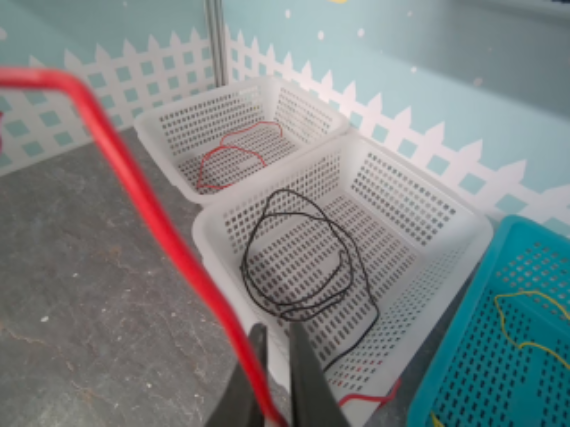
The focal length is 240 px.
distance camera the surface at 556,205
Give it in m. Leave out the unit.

0.369

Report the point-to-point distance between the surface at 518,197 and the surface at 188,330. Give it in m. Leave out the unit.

0.541

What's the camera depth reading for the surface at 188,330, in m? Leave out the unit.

0.325

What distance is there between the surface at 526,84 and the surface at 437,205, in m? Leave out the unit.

0.182

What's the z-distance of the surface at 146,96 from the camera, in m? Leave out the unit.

0.638

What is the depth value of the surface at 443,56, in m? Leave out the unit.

0.373

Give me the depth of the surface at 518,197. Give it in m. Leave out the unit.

0.395

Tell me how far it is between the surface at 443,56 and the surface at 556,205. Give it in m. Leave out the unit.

0.270

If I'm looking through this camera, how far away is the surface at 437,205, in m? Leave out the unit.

0.394

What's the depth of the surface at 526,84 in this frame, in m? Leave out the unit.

0.329

